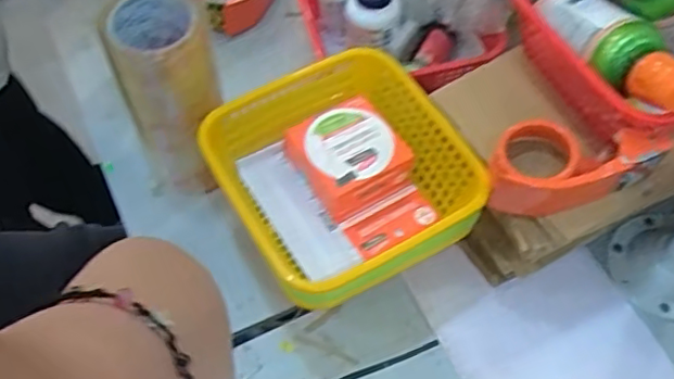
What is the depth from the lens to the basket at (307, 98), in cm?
66.9
